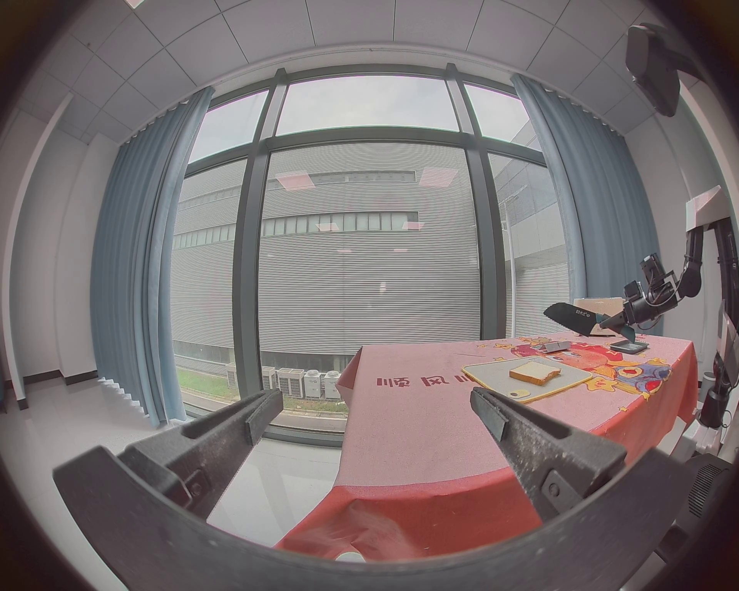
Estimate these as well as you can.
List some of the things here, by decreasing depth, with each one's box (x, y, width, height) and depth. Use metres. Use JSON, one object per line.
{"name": "white air conditioner unit", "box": [262, 366, 17, 23], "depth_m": 1.180}
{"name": "white air conditioner unit", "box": [277, 368, 28, 30], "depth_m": 1.176}
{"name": "white air conditioner unit", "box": [304, 369, 18, 30], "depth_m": 1.173}
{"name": "white air conditioner unit", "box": [324, 371, 17, 29], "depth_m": 1.166}
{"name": "white air conditioner unit", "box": [225, 363, 13, 26], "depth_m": 1.125}
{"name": "white cutting board", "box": [461, 356, 132, 47], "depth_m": 0.371}
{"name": "bread slice", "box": [509, 361, 52, 25], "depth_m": 0.322}

